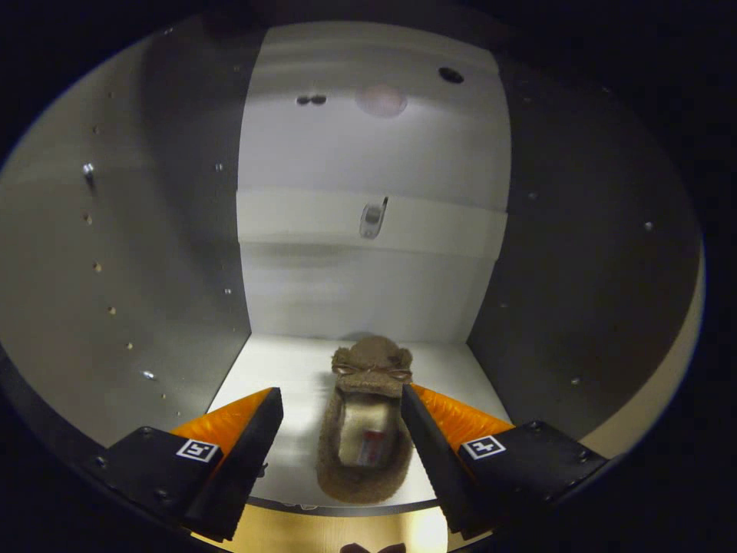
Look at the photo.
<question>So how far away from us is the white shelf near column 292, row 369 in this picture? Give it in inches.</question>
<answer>11.3 inches</answer>
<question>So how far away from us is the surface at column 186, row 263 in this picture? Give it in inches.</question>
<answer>7.0 inches</answer>
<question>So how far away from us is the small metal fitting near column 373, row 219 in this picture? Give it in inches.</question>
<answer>11.5 inches</answer>
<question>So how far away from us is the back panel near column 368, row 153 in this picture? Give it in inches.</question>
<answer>10.3 inches</answer>
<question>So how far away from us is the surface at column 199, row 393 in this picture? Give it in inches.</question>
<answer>7.2 inches</answer>
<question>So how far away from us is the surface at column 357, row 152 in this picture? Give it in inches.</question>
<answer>10.2 inches</answer>
